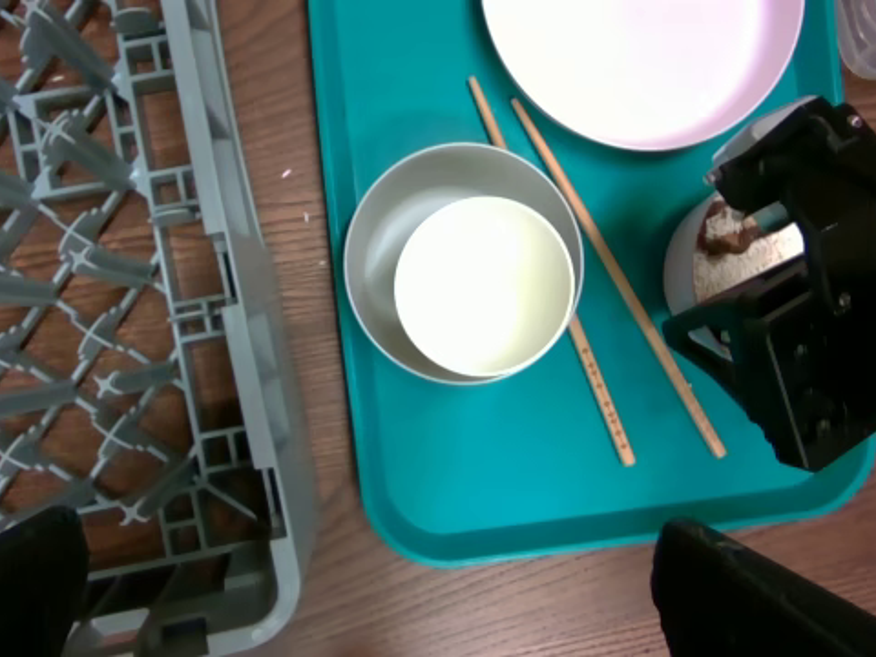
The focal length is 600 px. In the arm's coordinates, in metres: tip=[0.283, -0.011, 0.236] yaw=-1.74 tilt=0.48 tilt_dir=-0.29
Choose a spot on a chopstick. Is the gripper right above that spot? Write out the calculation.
Chopstick: at (586, 356)
Spot straight below the gripper: (341, 398)
Offset right in the image ≈ 0.141 m
Offset up in the image ≈ 0.025 m
Image right, in the arm's axes = (cos(yaw), sin(yaw)) = (cos(-1.74), sin(-1.74)) = (-0.168, -0.986)
Image up, in the arm's axes = (-sin(yaw), cos(yaw)) = (0.986, -0.168)
Move = offset right × image right + offset up × image up = 0.141 × (-0.168, -0.986) + 0.025 × (0.986, -0.168) = (0.001, -0.143) m
Target = tip + move = (0.283, -0.011) + (0.001, -0.143) = (0.284, -0.154) m
Length of the move = √(0.001² + (-0.143)²) = 0.143 m
Lined up (within 0.02 m)? 0.143 ≥ 0.02, so no
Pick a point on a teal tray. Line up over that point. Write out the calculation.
Teal tray: at (493, 477)
Spot straight below the gripper: (341, 398)
Offset right in the image ≈ 0.088 m
Offset up in the image ≈ -0.045 m
Image right, in the arm's axes = (cos(yaw), sin(yaw)) = (cos(-1.74), sin(-1.74)) = (-0.168, -0.986)
Image up, in the arm's axes = (-sin(yaw), cos(yaw)) = (0.986, -0.168)
Move = offset right × image right + offset up × image up = 0.088 × (-0.168, -0.986) + (-0.045) × (0.986, -0.168) = (-0.059, -0.079) m
Target = tip + move = (0.283, -0.011) + (-0.059, -0.079) = (0.224, -0.090) m
Length of the move = √((-0.059)² + (-0.079)²) = 0.099 m
Already lined up (within 0.02 m)? 0.099 ≥ 0.02, so no
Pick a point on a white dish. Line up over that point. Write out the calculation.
White dish: at (486, 267)
Spot straight below the gripper: (341, 398)
Offset right in the image ≈ 0.060 m
Offset up in the image ≈ 0.064 m
Image right, in the arm's axes = (cos(yaw), sin(yaw)) = (cos(-1.74), sin(-1.74)) = (-0.168, -0.986)
Image up, in the arm's axes = (-sin(yaw), cos(yaw)) = (0.986, -0.168)
Move = offset right × image right + offset up × image up = 0.060 × (-0.168, -0.986) + 0.064 × (0.986, -0.168) = (0.053, -0.070) m
Target = tip + move = (0.283, -0.011) + (0.053, -0.070) = (0.336, -0.081) m
Length of the move = √(0.053² + (-0.070)²) = 0.088 m
Already lined up (within 0.02 m)? 0.088 ≥ 0.02, so no
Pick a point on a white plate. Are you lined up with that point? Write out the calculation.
White plate: at (648, 72)
Spot straight below the gripper: (341, 398)
Offset right in the image ≈ 0.176 m
Offset up in the image ≈ 0.190 m
Image right, in the arm's axes = (cos(yaw), sin(yaw)) = (cos(-1.74), sin(-1.74)) = (-0.168, -0.986)
Image up, in the arm's axes = (-sin(yaw), cos(yaw)) = (0.986, -0.168)
Move = offset right × image right + offset up × image up = 0.176 × (-0.168, -0.986) + 0.190 × (0.986, -0.168) = (0.158, -0.205) m
Target = tip + move = (0.283, -0.011) + (0.158, -0.205) = (0.441, -0.216) m
Length of the move = √(0.158² + (-0.205)²) = 0.259 m
Lined up (within 0.02 m)? 0.259 ≥ 0.02, so no
